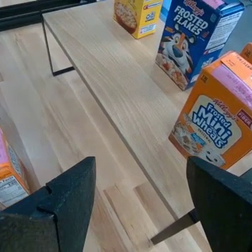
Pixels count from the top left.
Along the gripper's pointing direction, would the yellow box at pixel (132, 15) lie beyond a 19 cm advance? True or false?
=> true
